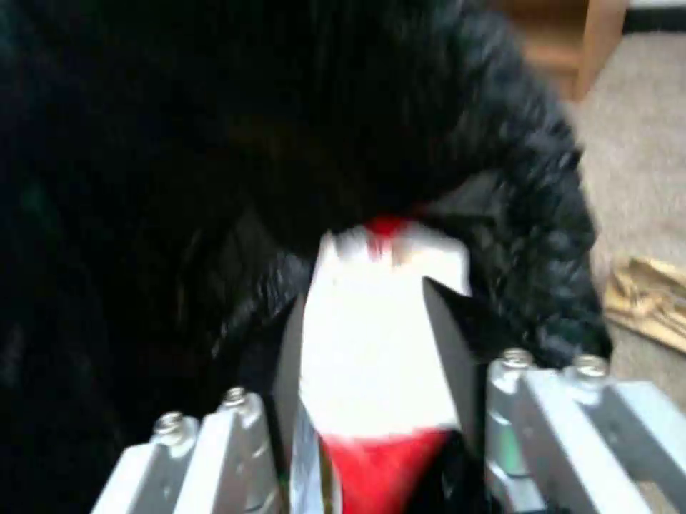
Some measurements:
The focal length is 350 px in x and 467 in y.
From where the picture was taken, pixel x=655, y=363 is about 38.2 centimetres away.
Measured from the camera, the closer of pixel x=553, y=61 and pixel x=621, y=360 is pixel x=621, y=360.
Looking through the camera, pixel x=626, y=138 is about 62.8 centimetres away.
